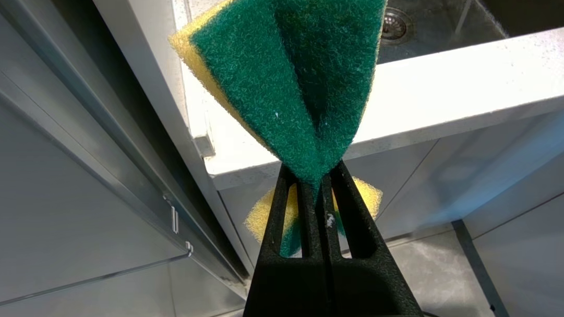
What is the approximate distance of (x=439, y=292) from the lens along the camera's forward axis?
1.024m

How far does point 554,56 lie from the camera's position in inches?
17.02

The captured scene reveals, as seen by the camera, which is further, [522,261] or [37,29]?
[522,261]

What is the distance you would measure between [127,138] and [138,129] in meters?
0.023

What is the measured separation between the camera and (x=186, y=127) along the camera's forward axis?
0.314m

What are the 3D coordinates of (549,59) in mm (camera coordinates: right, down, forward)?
(343, -127, 428)

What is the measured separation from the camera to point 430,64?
0.424 meters

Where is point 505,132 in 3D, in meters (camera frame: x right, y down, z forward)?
(0.335, -0.039, 0.499)

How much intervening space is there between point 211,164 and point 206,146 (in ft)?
0.082

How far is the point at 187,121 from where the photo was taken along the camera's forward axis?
32.2cm

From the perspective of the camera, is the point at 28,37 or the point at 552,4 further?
the point at 552,4

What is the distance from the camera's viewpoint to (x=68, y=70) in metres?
0.194

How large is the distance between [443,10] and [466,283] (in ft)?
2.649

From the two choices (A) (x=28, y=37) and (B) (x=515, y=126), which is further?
(B) (x=515, y=126)

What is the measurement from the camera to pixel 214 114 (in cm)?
39.1

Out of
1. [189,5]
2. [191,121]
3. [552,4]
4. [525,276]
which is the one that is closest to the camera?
[191,121]

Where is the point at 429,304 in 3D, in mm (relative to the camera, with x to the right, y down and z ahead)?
(451, 446, 1009)

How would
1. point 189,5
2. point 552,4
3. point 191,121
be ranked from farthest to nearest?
point 552,4, point 189,5, point 191,121

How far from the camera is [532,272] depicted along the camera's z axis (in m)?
0.840

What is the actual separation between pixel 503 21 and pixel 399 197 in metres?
0.461

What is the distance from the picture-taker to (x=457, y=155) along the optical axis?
1.763 feet

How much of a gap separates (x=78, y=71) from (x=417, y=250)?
3.625ft

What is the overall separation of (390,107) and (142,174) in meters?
0.279
